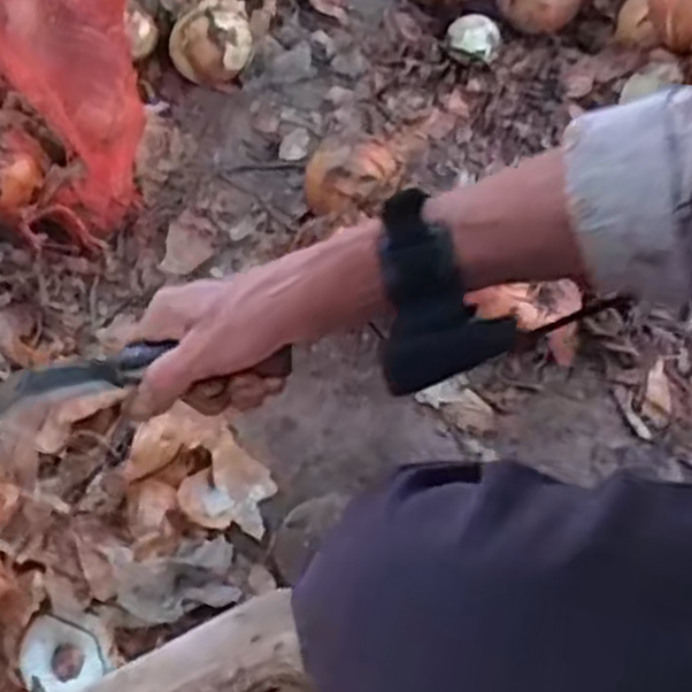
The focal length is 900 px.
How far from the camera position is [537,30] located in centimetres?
100.6

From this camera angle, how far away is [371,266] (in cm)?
44.8

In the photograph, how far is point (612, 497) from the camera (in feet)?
1.12

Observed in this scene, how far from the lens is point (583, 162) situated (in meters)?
0.42

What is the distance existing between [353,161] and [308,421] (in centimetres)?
24.3

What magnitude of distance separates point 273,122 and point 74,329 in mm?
317

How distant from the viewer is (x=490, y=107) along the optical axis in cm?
97.2

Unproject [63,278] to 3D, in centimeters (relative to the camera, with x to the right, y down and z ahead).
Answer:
(-26.5, -6.3, 82.2)

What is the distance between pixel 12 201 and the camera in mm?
783

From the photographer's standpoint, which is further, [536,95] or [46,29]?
[536,95]

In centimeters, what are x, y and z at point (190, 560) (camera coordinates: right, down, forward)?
(-12.5, 16.9, 72.0)

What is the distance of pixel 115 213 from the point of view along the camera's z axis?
81.3 centimetres

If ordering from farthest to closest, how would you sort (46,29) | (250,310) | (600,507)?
(46,29), (250,310), (600,507)

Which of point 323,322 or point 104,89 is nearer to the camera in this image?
point 323,322

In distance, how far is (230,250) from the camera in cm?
87.0

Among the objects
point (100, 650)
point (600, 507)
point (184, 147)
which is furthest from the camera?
point (184, 147)

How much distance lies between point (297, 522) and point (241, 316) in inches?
12.52

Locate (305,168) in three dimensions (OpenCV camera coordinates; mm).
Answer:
(-42, -181, 907)

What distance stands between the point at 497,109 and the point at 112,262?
1.438 ft

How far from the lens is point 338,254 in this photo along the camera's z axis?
44.4 cm

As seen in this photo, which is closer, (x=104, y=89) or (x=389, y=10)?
(x=104, y=89)

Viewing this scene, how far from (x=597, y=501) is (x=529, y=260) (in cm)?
14.0

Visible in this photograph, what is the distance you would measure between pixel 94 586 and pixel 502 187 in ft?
1.54
